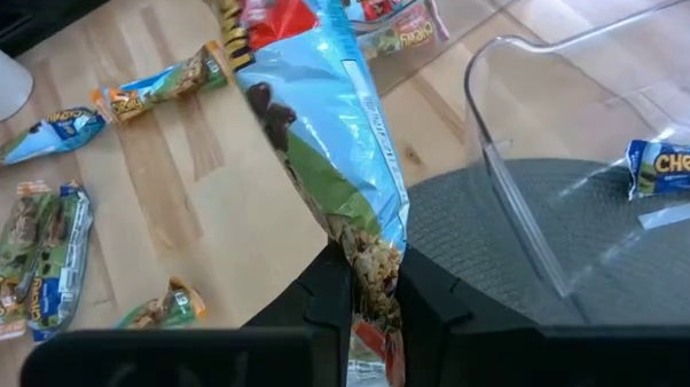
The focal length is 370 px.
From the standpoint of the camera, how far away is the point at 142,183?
0.329 m

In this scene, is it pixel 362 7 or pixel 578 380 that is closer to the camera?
pixel 578 380

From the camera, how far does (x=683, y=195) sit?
241 mm

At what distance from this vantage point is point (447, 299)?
0.067 meters

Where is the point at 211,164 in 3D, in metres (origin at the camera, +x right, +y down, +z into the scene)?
(-0.116, -0.025, 0.322)

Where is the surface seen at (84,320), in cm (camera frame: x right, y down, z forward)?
(-21.0, 10.2, 29.4)

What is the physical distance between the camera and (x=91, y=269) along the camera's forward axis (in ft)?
1.013

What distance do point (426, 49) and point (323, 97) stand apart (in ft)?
0.852

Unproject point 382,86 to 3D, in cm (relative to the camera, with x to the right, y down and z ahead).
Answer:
(3.1, -9.1, 31.5)

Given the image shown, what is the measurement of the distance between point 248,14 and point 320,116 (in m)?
0.032

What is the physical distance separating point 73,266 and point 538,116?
38.5cm

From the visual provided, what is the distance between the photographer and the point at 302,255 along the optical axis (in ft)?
0.916

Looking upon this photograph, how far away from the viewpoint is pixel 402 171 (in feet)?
0.943

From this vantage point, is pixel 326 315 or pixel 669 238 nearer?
pixel 326 315

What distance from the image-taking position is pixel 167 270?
296 mm

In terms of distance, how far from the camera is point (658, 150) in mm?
228

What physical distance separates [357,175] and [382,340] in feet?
0.128

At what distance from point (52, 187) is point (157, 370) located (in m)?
0.409

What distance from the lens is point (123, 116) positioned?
33.9 cm

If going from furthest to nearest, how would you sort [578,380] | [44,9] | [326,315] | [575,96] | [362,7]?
1. [44,9]
2. [362,7]
3. [575,96]
4. [326,315]
5. [578,380]

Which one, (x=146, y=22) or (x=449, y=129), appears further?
(x=146, y=22)

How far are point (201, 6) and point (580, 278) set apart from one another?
42.7 cm

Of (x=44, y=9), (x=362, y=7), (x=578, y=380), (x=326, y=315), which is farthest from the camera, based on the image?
(x=44, y=9)
